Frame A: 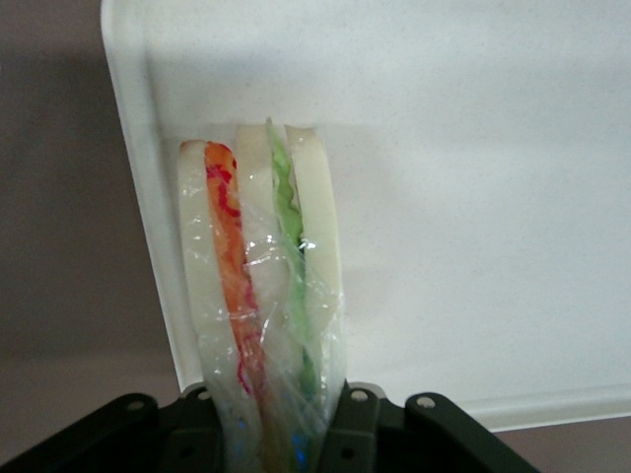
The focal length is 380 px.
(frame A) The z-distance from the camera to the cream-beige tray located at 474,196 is 19 cm.
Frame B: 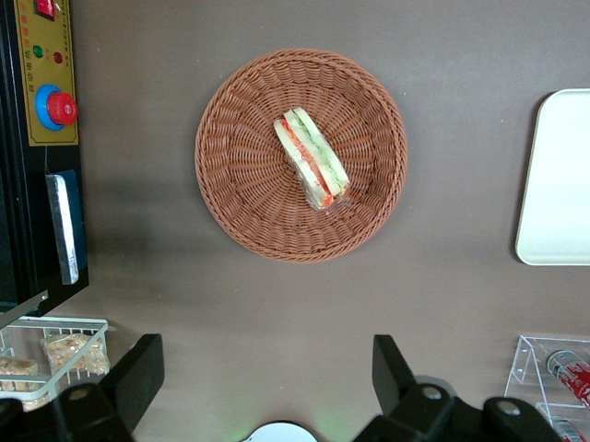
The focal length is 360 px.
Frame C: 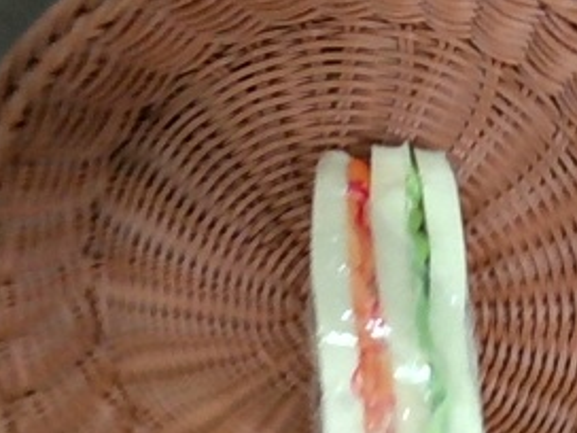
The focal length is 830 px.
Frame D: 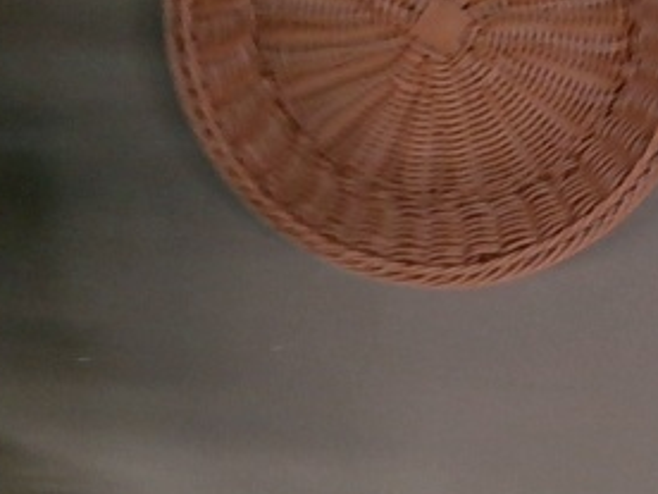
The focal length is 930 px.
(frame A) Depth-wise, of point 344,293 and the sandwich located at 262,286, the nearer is the sandwich located at 262,286.
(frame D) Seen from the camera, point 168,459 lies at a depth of 70 cm.
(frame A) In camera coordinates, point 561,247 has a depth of 21 cm.
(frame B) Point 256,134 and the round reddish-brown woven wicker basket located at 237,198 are 10 cm apart.
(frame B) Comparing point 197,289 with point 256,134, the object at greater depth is point 197,289.
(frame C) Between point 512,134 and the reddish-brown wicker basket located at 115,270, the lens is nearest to point 512,134.
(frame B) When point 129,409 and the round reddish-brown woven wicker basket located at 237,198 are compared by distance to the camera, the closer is point 129,409.
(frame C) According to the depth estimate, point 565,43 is 26 cm from the camera.
